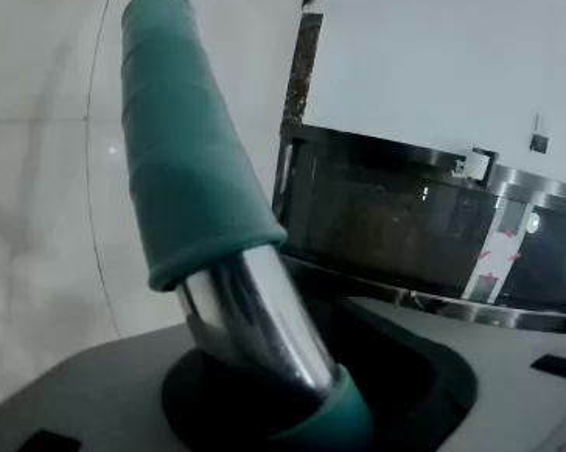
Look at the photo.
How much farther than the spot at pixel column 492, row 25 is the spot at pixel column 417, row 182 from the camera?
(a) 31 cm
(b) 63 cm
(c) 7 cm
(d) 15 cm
b

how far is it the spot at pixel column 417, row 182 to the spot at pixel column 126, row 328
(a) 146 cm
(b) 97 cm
a

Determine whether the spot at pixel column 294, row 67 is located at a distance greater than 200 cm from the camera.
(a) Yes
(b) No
b

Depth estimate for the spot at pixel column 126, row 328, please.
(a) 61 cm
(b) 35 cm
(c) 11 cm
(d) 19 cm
a

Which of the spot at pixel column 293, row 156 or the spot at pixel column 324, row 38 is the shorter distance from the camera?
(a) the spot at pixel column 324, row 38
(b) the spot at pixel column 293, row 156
a

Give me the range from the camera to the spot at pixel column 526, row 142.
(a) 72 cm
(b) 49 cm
a

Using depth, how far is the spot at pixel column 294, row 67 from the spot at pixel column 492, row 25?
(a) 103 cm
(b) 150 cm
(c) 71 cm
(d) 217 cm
a

